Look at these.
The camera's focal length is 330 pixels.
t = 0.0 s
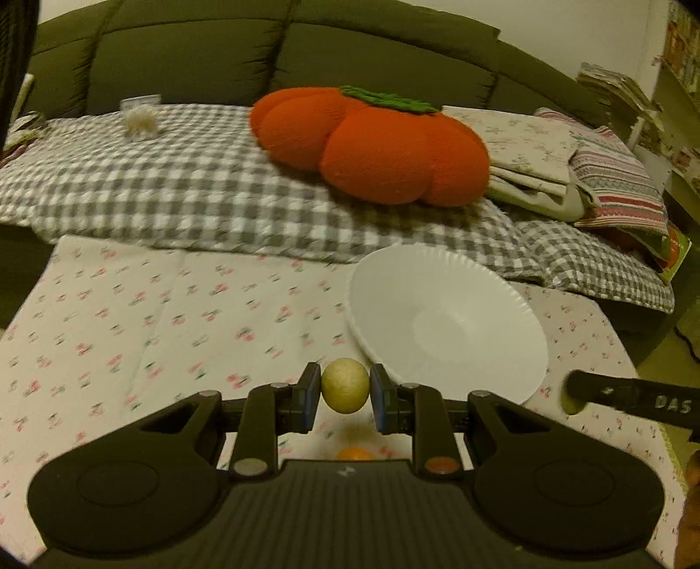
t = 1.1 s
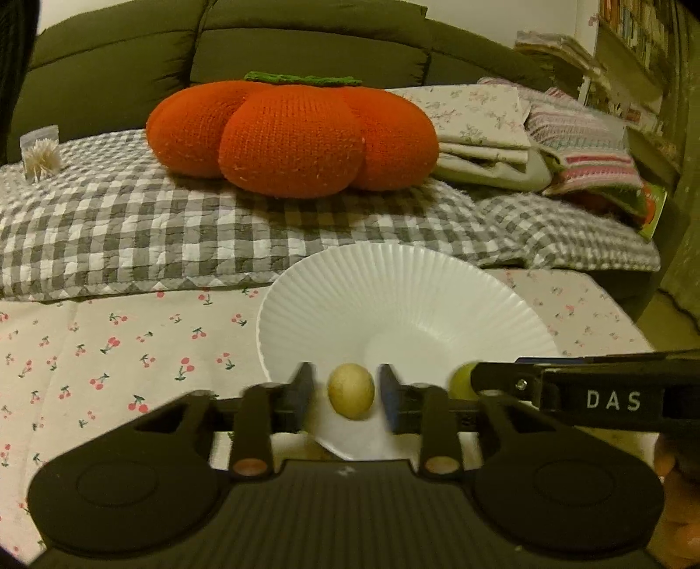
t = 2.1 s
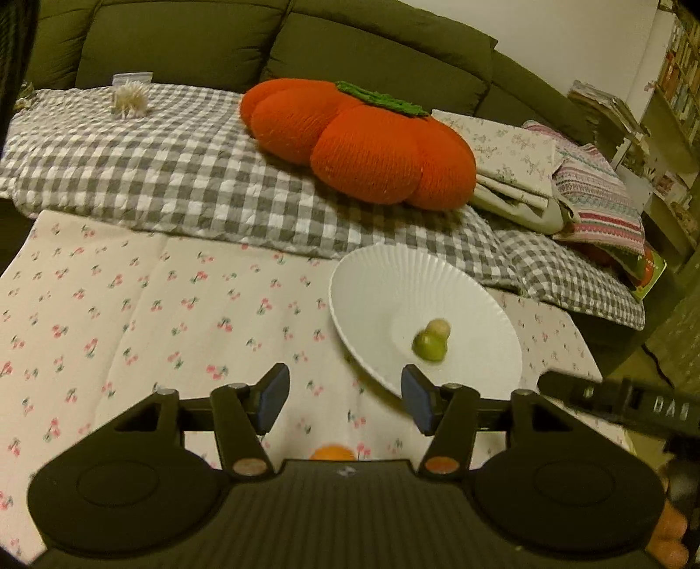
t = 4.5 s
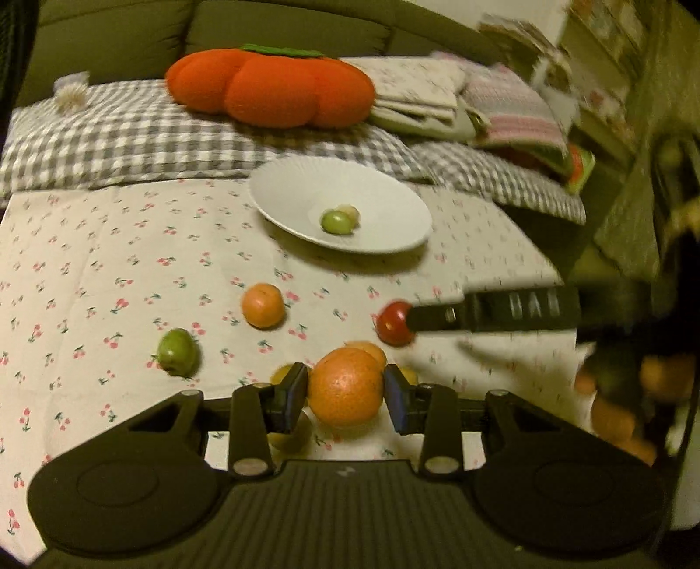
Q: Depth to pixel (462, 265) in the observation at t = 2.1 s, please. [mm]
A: ~423mm
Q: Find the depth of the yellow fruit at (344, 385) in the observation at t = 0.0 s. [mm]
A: ~140mm
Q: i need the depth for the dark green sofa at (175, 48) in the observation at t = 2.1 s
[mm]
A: ~560mm
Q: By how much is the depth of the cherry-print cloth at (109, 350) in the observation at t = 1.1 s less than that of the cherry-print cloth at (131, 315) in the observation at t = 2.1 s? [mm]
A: 44mm
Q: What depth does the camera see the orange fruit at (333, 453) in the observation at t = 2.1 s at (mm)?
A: ~196mm
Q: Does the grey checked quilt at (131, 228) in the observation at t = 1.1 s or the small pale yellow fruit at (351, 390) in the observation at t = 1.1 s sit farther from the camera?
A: the grey checked quilt
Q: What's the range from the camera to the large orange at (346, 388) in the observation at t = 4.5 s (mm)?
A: ~137mm
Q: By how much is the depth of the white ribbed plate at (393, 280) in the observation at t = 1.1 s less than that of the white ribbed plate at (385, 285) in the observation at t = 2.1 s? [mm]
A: 75mm
